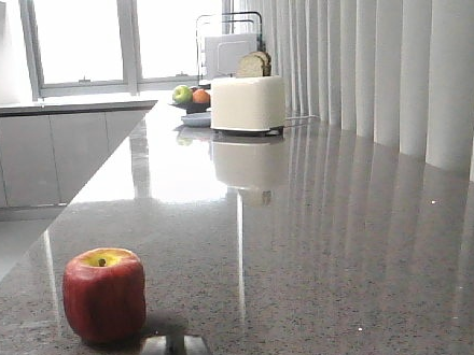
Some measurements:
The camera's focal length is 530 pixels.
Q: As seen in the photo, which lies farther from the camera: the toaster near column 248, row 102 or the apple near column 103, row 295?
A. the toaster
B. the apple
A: A
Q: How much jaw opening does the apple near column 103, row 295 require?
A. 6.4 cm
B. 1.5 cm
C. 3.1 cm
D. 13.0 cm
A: A
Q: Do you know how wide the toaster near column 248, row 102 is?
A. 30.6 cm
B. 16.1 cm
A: B
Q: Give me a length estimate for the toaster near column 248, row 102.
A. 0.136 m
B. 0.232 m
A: B
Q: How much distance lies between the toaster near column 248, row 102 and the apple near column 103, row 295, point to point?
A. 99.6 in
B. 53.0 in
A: B
